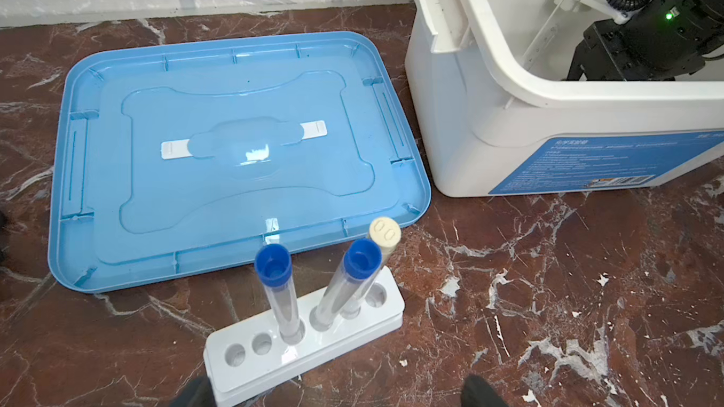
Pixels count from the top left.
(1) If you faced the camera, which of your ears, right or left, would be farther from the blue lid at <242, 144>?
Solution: left
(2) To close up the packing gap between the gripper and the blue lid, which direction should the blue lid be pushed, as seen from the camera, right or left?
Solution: right
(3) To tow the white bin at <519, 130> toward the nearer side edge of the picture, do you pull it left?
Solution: no
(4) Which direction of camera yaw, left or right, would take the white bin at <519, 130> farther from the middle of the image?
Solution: left
